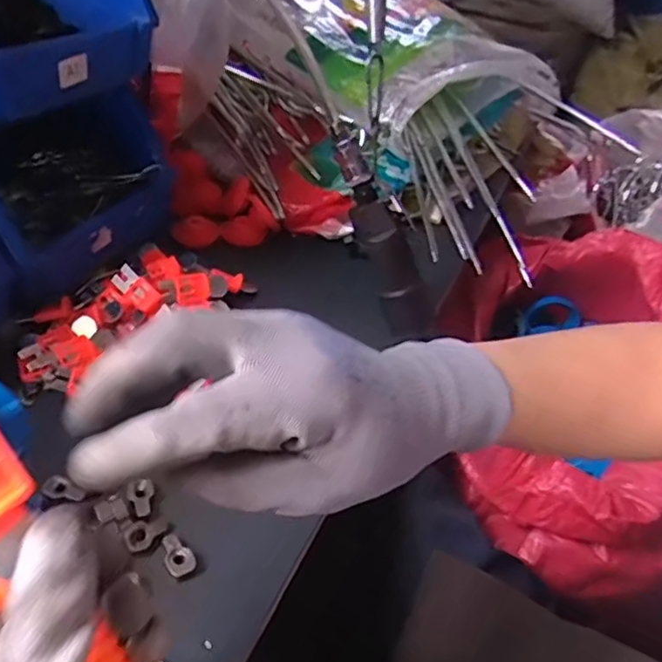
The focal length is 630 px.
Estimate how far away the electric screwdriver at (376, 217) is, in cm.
52.1
